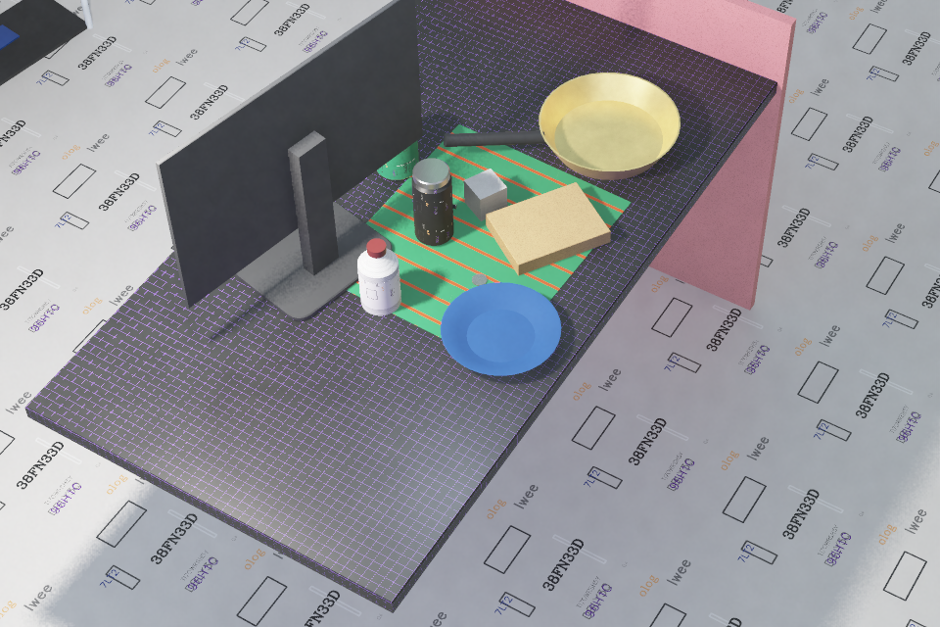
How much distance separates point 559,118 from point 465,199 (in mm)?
252

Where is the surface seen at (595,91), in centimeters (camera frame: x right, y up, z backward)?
(21.9, 38.6, -327.8)

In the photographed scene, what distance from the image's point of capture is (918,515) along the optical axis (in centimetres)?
346.0

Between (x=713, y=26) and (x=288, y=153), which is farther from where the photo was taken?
(x=713, y=26)

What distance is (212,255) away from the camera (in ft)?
9.31

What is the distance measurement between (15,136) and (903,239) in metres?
1.93

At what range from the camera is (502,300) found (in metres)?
2.99

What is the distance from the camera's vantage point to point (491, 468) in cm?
279.3

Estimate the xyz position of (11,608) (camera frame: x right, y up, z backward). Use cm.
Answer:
(-82.2, -52.9, -337.2)

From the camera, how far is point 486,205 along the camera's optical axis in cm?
308.9

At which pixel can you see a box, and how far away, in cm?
[547,228], 306.0 cm

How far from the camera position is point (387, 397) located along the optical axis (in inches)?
113.45

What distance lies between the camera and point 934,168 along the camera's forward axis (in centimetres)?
402.4

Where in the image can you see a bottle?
(379, 278)

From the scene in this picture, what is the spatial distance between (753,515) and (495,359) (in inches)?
31.10

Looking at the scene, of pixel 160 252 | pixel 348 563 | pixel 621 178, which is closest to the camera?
pixel 348 563

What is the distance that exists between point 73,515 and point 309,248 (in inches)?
33.67

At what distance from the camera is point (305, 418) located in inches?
112.54

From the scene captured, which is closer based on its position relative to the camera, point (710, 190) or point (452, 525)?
point (452, 525)
